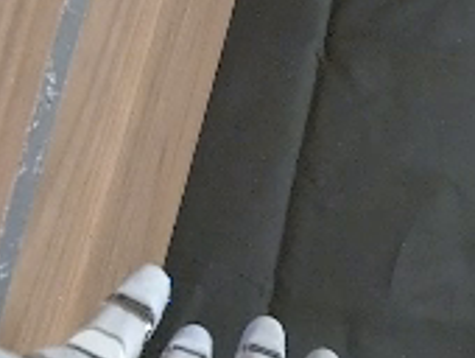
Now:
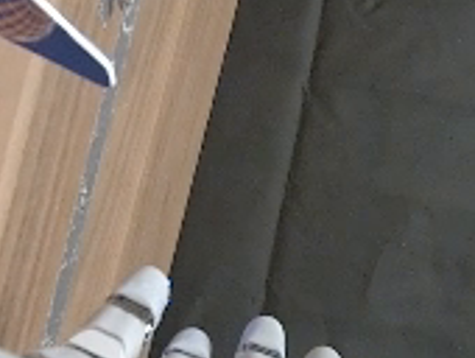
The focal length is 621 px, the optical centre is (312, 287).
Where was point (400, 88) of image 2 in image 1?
[425, 54]
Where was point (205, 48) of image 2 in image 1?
out of view
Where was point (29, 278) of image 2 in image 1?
out of view
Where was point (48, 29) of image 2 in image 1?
out of view
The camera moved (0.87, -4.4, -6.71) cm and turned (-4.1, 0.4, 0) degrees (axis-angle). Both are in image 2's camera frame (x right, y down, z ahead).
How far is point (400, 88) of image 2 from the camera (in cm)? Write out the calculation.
Match in image 1: (425, 54)
Lens distortion: small, but non-square pixels can throw off triangulation
Depth by eye ≈ 55.7 cm
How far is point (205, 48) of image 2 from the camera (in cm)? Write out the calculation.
Match in image 1: out of view, so can't triangulate
Depth by eye ≈ 46.7 cm
